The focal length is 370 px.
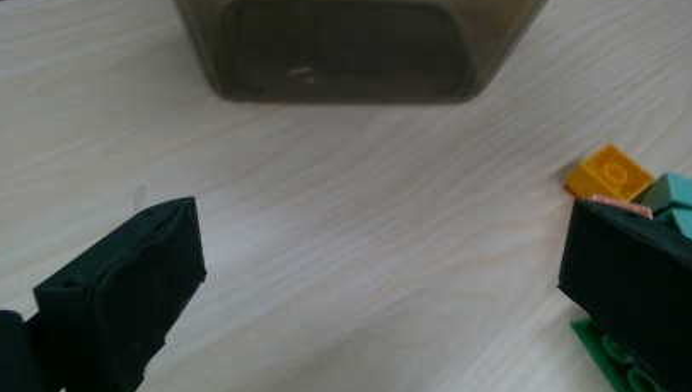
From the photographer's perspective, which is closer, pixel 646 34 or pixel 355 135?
pixel 355 135

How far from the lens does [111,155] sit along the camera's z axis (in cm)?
21.3

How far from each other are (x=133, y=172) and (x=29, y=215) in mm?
53

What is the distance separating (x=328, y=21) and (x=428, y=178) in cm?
10.7

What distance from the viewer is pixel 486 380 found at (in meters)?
0.169

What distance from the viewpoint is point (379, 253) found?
0.197 m

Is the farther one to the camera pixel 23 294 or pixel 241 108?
pixel 241 108

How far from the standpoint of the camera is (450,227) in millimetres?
208

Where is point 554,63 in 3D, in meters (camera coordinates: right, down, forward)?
(0.168, -0.107, 0.295)

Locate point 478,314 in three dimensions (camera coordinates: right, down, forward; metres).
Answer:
(0.066, 0.059, 0.184)

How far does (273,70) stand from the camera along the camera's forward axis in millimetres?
226

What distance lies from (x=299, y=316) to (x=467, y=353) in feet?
0.268

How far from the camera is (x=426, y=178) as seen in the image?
0.737 ft

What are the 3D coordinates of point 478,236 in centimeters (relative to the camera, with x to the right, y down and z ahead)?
(7.4, 2.2, 20.7)

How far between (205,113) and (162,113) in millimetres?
26

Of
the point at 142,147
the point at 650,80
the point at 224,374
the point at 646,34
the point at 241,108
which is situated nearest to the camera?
the point at 224,374

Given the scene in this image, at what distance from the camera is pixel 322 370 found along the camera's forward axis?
0.165 m

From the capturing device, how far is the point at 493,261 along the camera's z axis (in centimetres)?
20.0

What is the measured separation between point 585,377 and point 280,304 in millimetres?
149

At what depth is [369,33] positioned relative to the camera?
8.28 inches

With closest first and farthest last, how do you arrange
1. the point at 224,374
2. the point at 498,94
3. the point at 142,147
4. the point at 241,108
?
the point at 224,374 → the point at 142,147 → the point at 241,108 → the point at 498,94

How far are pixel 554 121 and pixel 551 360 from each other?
164mm

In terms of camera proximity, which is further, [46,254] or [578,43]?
[578,43]
